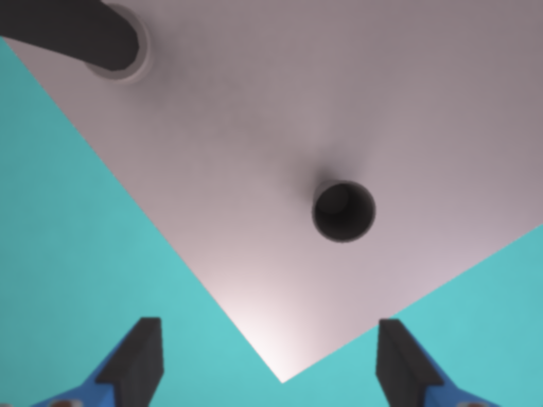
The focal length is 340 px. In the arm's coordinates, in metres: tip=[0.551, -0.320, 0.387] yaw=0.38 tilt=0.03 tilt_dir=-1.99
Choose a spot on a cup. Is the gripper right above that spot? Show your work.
Cup: pixel (343, 210)
Going straight down, the gripper lands at: (277, 184)
Offset right in the image ≈ 0.089 m
Offset up in the image ≈ -0.033 m
Image right, in the arm's axes = (cos(yaw), sin(yaw)) = (cos(0.38), sin(0.38)) = (0.929, 0.371)
Image up, in the arm's axes = (-sin(yaw), cos(yaw)) = (-0.371, 0.929)
Move = offset right × image right + offset up × image up = 0.089 × (0.929, 0.371) + (-0.033) × (-0.371, 0.929) = (0.095, 0.002) m
New position = tip + move = (0.551, -0.320) + (0.095, 0.002) = (0.646, -0.318) m
Length of the move = √(0.095² + 0.002²) = 0.095 m
Lined up (within 0.02 m)? 0.095 ≥ 0.02, so no
